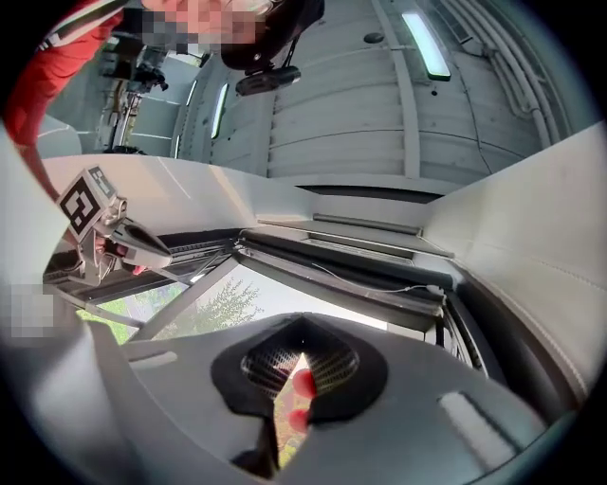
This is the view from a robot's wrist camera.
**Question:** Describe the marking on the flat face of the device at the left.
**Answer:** It has a black and white square marker pattern, like a fiducial tag.

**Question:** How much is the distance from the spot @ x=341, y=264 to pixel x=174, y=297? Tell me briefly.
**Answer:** The spot @ x=341, y=264 and pixel x=174, y=297 are 53.5 cm apart.

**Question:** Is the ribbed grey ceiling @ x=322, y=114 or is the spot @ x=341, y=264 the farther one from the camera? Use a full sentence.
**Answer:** Of the ribbed grey ceiling @ x=322, y=114 and the spot @ x=341, y=264, the one with the larger depth is the ribbed grey ceiling.

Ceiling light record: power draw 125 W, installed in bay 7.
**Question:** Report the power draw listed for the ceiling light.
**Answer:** The ceiling light's listed power draw is 125 W.

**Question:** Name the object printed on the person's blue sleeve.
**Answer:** The sleeve is red, not blue.

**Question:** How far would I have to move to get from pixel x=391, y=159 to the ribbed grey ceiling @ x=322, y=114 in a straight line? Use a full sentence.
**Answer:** In the real scene, pixel x=391, y=159 and the ribbed grey ceiling @ x=322, y=114 are separated by 90.4 cm, point to point.

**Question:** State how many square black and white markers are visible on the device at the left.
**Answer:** There is one square black and white marker visible.

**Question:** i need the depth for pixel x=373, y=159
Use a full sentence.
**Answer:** The estimated depth of pixel x=373, y=159 from the camera is 111.5 cm.

